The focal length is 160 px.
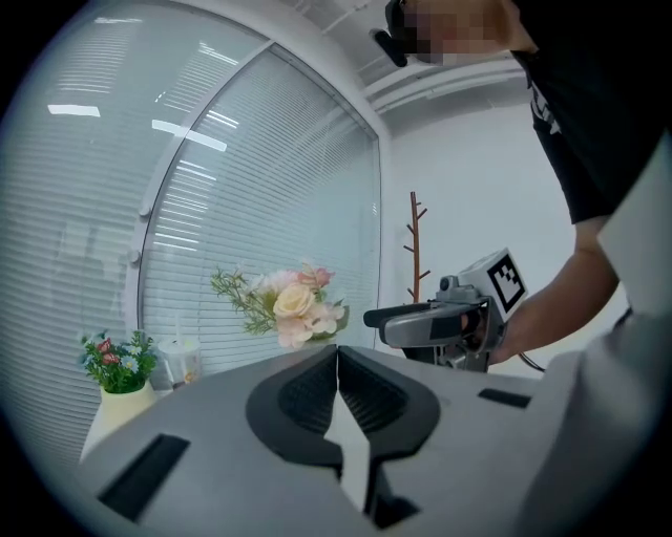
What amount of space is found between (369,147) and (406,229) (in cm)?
72.3

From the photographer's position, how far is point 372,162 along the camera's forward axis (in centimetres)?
108.0

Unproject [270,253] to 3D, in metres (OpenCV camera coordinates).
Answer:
(-0.228, -0.053, 0.524)

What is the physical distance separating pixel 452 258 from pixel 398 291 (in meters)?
0.42

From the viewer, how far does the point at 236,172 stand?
16.65 inches

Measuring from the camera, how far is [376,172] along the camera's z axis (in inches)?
44.00

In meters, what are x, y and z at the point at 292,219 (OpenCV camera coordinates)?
(-0.170, -0.191, 0.590)

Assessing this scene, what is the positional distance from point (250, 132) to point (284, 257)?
497mm

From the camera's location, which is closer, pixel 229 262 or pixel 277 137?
pixel 229 262

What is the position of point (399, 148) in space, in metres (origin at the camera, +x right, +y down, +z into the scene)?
(0.606, -1.156, 1.246)

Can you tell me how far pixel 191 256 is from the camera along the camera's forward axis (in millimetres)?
342

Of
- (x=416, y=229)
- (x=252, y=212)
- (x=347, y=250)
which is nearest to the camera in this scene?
(x=252, y=212)

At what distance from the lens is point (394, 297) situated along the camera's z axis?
1043 millimetres

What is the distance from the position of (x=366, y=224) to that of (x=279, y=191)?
59.2 cm

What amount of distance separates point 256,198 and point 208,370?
57.5cm

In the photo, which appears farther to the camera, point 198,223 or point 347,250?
point 347,250

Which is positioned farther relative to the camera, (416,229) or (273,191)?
(416,229)

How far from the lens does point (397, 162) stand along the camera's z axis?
4.058ft

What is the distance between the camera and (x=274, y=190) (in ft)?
1.74

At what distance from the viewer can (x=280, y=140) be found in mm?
533

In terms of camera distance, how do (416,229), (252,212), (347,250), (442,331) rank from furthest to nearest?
(416,229), (347,250), (252,212), (442,331)

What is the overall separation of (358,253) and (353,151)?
687mm

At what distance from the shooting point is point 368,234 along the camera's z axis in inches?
38.75
